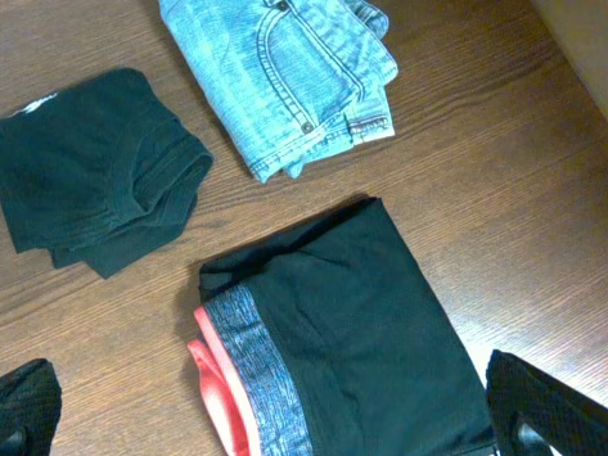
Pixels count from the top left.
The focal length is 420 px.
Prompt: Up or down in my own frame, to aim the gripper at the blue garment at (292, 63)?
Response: up

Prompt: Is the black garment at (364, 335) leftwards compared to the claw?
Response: no

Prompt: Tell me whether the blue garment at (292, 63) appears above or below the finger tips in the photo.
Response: above

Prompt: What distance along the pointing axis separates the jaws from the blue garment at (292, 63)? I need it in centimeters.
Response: 30.7

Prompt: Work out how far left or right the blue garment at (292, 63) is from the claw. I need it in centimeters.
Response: 2.9 to the right

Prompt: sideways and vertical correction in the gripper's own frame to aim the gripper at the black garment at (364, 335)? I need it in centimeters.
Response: 8.6 to the right; 14.5 down

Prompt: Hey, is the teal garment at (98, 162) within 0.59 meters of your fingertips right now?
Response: yes

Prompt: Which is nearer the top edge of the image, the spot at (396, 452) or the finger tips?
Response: the finger tips

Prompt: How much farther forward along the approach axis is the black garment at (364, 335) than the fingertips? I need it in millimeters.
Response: 198

